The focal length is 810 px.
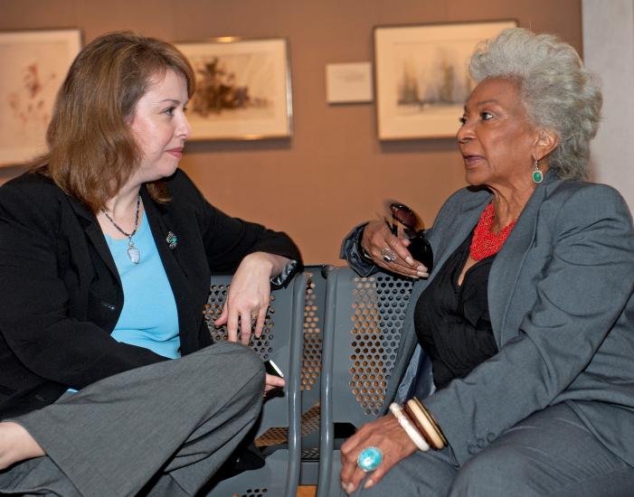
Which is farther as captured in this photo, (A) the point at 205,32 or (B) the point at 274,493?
(A) the point at 205,32

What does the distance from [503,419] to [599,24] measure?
337 centimetres

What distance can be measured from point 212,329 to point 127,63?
3.00 feet

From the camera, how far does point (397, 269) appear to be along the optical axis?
8.35ft

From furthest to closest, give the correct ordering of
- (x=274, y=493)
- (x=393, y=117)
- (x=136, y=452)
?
(x=393, y=117)
(x=274, y=493)
(x=136, y=452)

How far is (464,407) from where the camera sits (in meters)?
2.04

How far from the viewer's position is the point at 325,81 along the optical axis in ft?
22.6

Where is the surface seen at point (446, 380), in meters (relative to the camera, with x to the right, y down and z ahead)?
(0.38, 0.39, 2.37)

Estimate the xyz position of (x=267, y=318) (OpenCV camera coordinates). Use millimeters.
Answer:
(-162, 228, 2627)

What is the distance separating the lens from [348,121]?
6.91 meters

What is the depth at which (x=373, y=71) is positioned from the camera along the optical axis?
6.86 metres

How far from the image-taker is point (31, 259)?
2139 mm

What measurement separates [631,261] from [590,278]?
0.14 m

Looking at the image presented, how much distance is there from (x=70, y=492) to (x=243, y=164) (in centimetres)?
530

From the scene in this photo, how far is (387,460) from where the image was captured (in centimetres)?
203

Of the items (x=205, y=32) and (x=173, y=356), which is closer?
(x=173, y=356)

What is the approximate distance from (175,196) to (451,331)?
104 cm

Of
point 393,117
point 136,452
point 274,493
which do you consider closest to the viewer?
point 136,452

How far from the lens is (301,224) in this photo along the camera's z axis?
7047 millimetres

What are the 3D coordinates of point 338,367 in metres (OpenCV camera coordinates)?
(0.07, 0.38, 2.56)

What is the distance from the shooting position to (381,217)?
2.74 m

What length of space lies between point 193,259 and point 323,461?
750mm

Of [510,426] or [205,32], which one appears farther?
[205,32]
